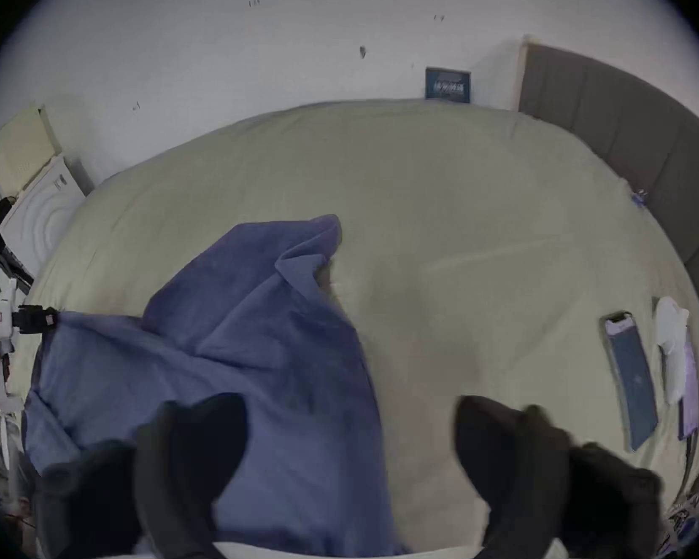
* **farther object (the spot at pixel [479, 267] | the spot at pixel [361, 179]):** the spot at pixel [361, 179]
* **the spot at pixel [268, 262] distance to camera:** 246 millimetres
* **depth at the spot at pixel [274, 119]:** 602 millimetres
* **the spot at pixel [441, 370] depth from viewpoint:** 153 millimetres
